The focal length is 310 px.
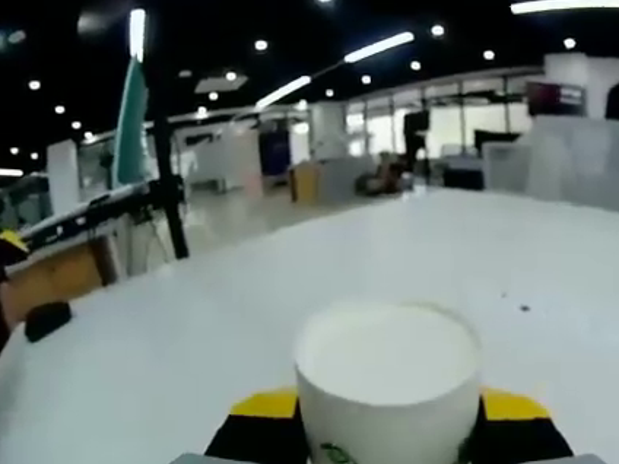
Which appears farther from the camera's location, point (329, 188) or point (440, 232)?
point (329, 188)

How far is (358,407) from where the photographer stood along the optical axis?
0.060m

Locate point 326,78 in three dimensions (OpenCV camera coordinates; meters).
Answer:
(0.181, -3.018, 5.572)

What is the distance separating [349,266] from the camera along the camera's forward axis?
0.397 m

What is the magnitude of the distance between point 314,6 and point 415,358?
4.055 meters

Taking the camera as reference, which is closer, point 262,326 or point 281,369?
point 281,369

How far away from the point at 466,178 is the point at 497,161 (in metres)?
2.573

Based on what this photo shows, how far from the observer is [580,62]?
9.031 ft

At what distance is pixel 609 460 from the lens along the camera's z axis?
0.063m

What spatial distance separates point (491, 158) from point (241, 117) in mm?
5237

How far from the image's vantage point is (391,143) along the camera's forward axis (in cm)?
564.7

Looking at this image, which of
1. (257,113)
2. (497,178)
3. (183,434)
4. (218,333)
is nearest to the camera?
(183,434)

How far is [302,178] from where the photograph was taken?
18.223ft

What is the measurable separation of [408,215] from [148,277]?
20.94 inches

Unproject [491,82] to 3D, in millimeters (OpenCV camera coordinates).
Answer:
(3117, -2871, 4495)

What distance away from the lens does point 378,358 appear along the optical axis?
7.1 cm

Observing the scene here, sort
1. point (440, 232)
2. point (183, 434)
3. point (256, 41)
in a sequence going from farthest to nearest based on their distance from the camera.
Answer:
point (256, 41)
point (440, 232)
point (183, 434)

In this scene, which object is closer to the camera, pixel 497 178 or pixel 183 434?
pixel 183 434

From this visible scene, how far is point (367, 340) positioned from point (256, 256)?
0.440 m

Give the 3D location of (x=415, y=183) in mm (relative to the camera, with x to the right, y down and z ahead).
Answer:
(1842, -890, 5220)

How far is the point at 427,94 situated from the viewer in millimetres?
5221

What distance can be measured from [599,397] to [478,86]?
6116 mm

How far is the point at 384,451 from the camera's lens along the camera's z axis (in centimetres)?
5.9
